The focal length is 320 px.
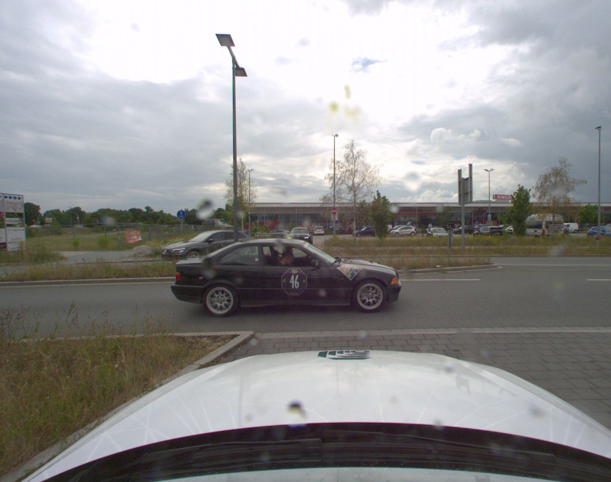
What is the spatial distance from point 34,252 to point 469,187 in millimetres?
22521

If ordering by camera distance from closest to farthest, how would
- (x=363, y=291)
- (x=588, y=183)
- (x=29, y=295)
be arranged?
1. (x=363, y=291)
2. (x=29, y=295)
3. (x=588, y=183)

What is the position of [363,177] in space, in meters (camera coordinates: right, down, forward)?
(4.77, -5.12, 25.00)

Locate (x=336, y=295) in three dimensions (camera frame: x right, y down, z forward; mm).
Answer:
(588, 983, 5813)

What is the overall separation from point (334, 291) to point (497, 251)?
13453 millimetres

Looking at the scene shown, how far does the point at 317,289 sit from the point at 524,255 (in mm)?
13958

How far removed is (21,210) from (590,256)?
97.0 feet

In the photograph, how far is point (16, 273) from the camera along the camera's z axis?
10.5m

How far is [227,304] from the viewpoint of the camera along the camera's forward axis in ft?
19.4

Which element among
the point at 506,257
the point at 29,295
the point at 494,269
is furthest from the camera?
the point at 506,257

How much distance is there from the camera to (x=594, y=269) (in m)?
9.66

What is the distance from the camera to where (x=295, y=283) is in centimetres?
581

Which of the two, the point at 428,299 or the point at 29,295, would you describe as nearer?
the point at 428,299

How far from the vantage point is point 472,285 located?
7.72 meters

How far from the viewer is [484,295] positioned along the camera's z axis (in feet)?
21.8

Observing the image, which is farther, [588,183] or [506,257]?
[588,183]

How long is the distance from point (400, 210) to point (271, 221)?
2885 centimetres

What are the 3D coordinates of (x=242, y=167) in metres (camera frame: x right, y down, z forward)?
(-4.80, -5.72, 25.44)

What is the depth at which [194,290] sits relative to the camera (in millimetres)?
5979

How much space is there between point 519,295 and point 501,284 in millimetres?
1199

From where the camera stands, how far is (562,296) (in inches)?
249

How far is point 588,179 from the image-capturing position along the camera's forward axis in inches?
792

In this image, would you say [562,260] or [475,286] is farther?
[562,260]
